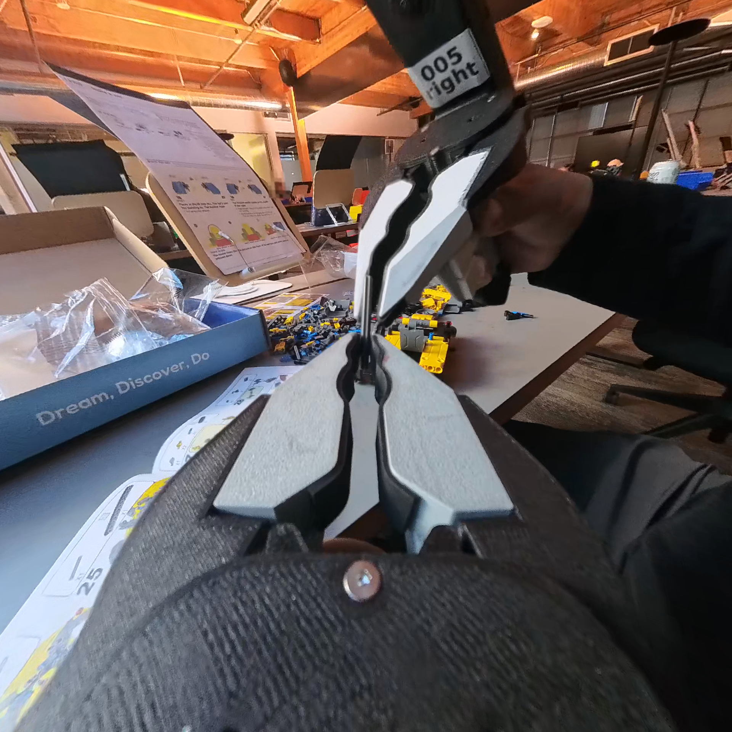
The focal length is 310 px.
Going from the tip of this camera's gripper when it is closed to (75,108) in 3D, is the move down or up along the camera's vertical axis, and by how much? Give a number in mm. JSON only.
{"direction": "up", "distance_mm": 444}

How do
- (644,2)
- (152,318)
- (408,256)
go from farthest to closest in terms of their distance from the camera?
(644,2)
(152,318)
(408,256)

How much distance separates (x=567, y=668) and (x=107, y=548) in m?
0.22

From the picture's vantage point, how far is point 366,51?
15.662 ft

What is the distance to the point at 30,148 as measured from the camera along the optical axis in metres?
1.14

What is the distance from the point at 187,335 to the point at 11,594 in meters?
0.30

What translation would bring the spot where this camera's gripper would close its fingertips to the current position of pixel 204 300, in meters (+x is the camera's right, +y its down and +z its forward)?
(-0.255, -0.089, 0.332)

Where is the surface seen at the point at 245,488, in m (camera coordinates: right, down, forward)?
(-0.027, 0.027, 0.068)

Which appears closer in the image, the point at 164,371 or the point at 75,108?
the point at 164,371

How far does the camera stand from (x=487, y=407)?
0.29 m

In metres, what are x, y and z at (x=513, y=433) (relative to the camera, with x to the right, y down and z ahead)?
(0.204, 0.093, 0.423)

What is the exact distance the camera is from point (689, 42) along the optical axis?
4.41 metres

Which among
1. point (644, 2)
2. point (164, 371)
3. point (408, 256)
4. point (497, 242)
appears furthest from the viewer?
point (644, 2)

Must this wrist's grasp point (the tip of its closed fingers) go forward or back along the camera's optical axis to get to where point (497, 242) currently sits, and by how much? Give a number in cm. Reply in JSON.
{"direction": "forward", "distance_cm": 7.4}

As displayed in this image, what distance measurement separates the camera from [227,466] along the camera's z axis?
2.88 inches

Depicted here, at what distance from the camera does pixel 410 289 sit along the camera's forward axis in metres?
0.14

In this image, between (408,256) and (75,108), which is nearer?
(408,256)

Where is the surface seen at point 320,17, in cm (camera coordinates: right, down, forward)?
(-74.1, -566.2, 499.2)

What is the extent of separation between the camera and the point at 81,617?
0.475ft

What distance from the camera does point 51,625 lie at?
0.14 m

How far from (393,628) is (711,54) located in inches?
321.41

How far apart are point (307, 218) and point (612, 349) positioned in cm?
380.0

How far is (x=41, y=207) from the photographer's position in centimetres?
454.7

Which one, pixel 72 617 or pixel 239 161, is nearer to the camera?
pixel 72 617

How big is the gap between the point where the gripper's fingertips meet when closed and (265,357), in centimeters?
30.9

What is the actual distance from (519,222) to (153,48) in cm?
735.0

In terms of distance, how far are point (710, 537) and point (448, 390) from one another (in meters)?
0.23
